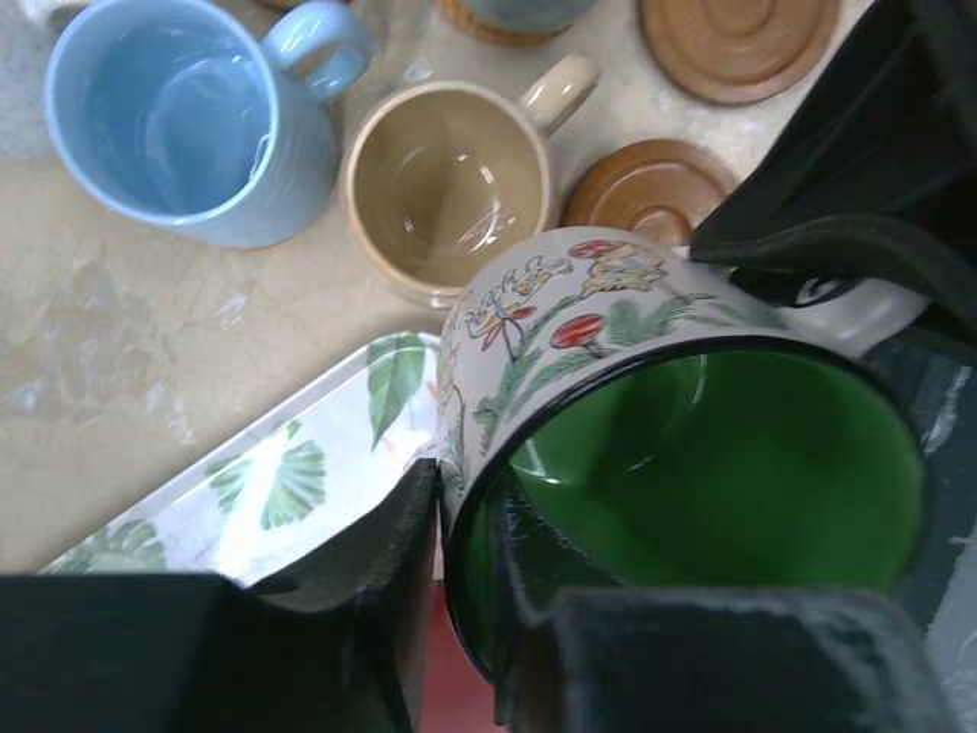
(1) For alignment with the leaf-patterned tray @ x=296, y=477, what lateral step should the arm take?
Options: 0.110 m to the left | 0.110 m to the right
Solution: 0.110 m to the left
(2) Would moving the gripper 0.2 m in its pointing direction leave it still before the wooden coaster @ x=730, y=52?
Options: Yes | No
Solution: Yes
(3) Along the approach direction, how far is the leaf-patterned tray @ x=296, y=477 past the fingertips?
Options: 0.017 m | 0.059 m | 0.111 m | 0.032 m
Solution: 0.111 m
